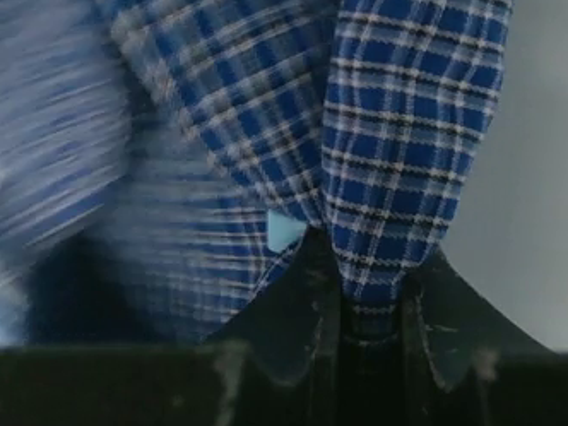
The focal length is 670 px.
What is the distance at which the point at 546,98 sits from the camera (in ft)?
0.482

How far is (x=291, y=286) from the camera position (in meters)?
0.100

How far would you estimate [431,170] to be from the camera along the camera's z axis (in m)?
0.112

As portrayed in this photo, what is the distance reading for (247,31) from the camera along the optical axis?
0.153m

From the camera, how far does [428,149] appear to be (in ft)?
0.369

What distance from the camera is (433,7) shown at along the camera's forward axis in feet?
0.367

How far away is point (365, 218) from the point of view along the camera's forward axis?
11.3 cm

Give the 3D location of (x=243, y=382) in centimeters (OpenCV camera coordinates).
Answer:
(-0.2, 0.8, 3.5)

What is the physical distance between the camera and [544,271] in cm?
17.2

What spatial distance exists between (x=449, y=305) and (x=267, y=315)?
2.4 cm

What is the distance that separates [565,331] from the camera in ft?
0.582

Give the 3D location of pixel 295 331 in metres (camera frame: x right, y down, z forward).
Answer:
(0.002, 0.014, 0.084)

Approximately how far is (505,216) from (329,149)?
2.94 inches

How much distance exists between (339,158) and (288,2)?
0.181ft

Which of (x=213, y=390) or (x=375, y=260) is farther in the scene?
(x=375, y=260)

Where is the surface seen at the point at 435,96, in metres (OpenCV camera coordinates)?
(0.026, -0.020, 0.113)

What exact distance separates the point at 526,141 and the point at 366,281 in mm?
78

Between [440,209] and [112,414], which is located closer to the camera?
[112,414]

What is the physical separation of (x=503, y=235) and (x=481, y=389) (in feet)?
0.495
